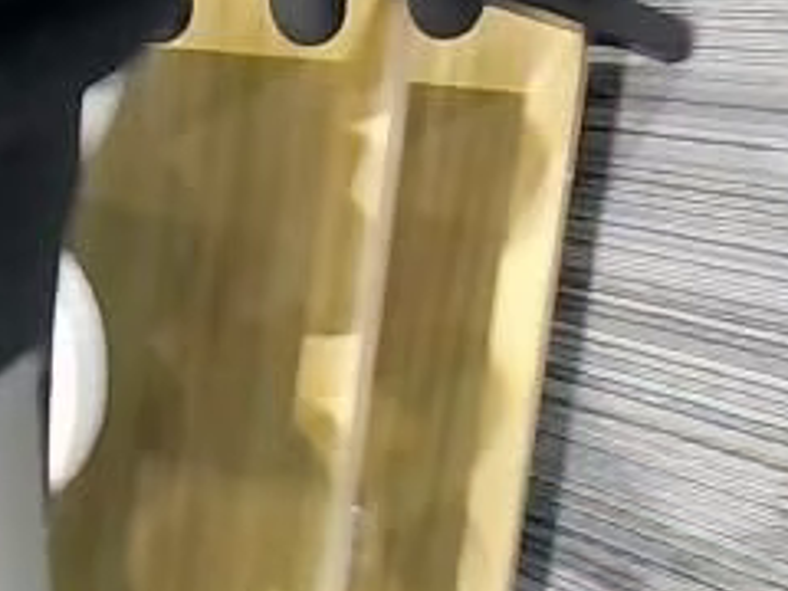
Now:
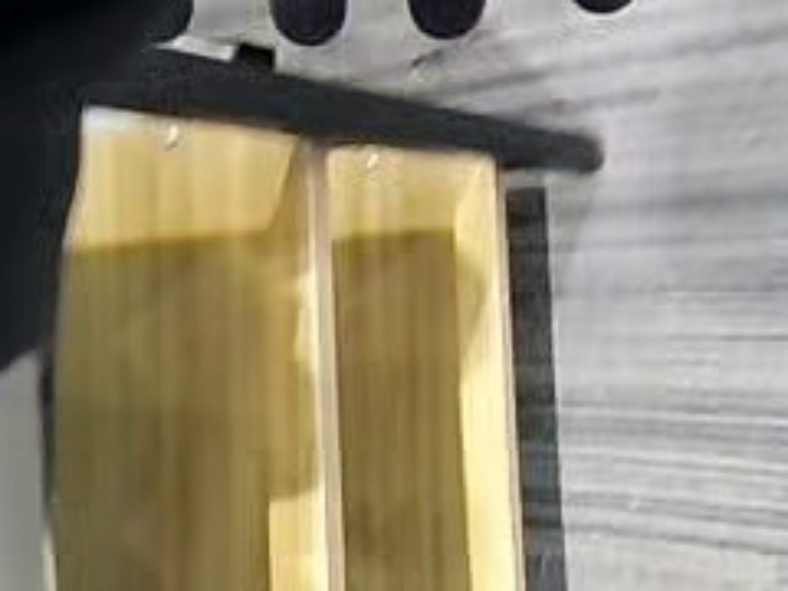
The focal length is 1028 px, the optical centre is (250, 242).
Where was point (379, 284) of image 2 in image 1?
[438, 137]
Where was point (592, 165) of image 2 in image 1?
[679, 53]
